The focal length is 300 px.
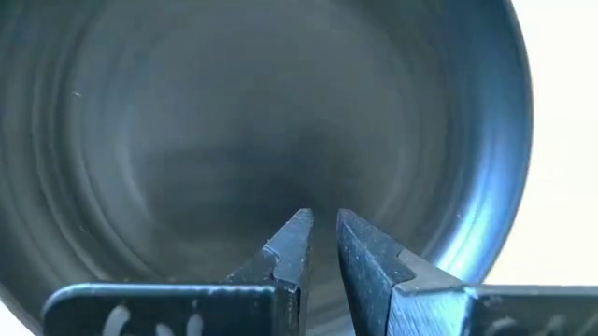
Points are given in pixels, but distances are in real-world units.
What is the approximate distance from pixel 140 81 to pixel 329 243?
0.338ft

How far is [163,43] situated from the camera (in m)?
0.118

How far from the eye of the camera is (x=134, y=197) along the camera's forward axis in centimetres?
12.4

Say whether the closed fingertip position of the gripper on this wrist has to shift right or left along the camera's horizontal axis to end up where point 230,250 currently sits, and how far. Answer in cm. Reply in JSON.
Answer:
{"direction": "left", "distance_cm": 4.0}

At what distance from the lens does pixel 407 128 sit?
0.137m

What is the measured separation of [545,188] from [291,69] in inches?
5.42

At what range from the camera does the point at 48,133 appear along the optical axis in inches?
4.61

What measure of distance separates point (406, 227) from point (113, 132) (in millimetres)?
133

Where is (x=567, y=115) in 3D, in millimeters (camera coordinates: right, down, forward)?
(130, -27, 146)

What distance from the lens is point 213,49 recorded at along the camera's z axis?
0.119 meters

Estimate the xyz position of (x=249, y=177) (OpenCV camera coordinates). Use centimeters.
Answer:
(-2.2, 0.3, 12.8)

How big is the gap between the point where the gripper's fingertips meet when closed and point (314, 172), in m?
0.029

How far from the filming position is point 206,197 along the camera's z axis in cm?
12.7

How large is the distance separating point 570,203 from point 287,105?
0.497 feet

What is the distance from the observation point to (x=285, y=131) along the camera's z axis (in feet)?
0.418

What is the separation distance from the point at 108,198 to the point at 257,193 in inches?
2.40

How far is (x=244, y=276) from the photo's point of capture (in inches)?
2.37

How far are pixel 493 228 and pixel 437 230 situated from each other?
0.024 m

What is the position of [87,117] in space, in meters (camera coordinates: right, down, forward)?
(-0.085, -0.021, 0.120)

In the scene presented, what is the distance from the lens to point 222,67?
121 mm

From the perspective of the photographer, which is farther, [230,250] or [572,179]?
[572,179]

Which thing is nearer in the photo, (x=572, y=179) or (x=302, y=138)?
(x=302, y=138)

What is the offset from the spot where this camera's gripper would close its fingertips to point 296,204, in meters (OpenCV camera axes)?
(-0.012, -0.004, 0.022)

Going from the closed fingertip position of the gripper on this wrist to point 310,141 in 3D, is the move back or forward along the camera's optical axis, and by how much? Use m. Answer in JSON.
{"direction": "forward", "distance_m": 0.020}
